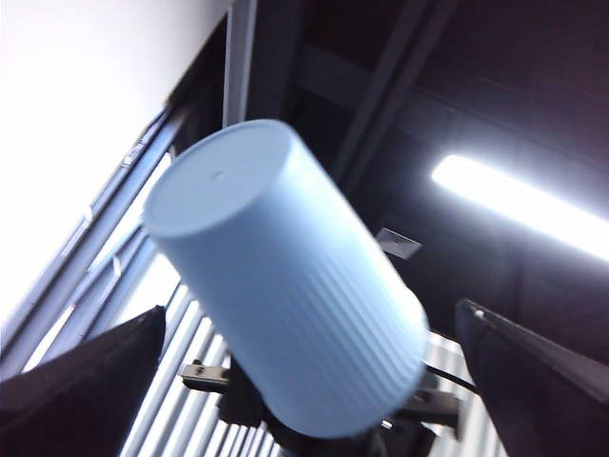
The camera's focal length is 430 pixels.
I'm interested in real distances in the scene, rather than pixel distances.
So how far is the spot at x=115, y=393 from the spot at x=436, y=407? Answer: 0.222 m
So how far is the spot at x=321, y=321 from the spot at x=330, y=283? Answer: 0.014 m
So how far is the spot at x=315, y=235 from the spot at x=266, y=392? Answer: 0.070 m
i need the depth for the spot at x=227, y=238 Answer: 0.136 m
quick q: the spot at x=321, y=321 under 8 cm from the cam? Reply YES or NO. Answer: NO
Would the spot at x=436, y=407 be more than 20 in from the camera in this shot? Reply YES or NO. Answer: NO
